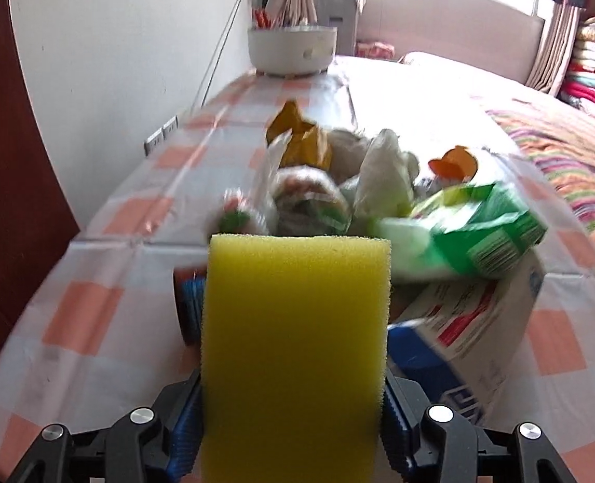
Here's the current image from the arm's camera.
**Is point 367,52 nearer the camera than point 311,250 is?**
no

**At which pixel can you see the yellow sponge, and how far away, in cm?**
294,366, 8.2 centimetres

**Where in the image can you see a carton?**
472,335

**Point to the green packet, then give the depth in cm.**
472,231, 13.4 centimetres

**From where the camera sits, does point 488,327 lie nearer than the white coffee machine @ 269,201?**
can't see any white coffee machine

